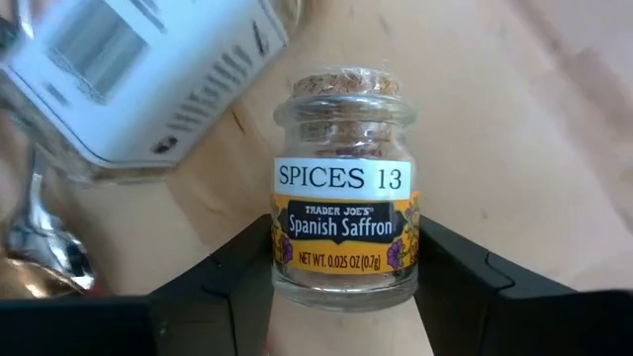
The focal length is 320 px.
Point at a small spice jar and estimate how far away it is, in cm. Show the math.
Position in the image: (346, 212)
Endpoints: (345, 67), (345, 311)
Apparent size = 311 - 67 = 244 px
True size ~ 5.8 cm
Distance = focal length * true size / apparent size = 320 * 5.8 / 244 = 7.6 cm
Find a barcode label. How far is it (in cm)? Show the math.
Position in the image: (97, 47)
Endpoints: (67, 25), (125, 73)
Apparent size = sqrt((125 - 67)**2 + (73 - 25)**2) = 75 px
True size ~ 2.0 cm
Distance = focal length * true size / apparent size = 320 * 2.0 / 75 = 8.5 cm
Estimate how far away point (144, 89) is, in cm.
8.5
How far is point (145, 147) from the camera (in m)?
0.097
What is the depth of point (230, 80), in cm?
10.5
